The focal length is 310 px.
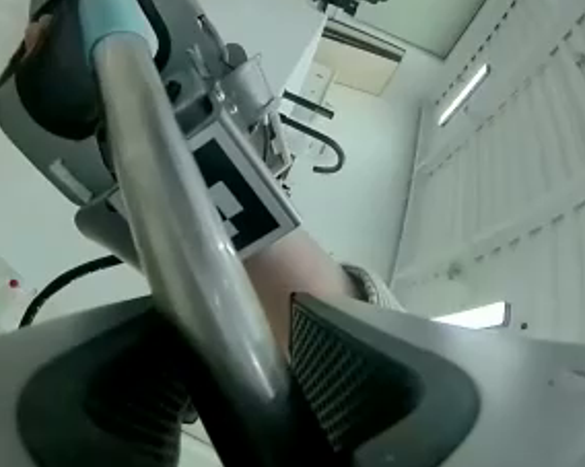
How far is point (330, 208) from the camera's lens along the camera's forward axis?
4.586m

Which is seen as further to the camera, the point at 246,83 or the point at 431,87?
the point at 431,87

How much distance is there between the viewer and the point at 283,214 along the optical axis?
116 mm

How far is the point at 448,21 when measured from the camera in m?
4.297

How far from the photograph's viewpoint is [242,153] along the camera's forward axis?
0.328 ft

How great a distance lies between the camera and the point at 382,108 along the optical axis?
5332mm

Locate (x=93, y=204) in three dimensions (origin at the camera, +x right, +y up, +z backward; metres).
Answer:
(-0.073, 0.008, -0.102)

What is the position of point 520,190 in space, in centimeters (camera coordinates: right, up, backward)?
(222.3, 30.2, -276.7)

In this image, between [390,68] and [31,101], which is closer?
[31,101]

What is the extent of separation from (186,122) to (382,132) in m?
5.555

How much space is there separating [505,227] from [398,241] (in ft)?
6.634

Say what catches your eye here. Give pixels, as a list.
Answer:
- bare metal handle [182, 237]

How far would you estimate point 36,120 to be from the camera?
8.4 cm

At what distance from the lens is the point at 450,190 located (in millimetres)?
3979

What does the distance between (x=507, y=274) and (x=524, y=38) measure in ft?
9.883

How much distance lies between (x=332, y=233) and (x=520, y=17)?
4.084 m

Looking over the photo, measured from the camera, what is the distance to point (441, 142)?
4.439m
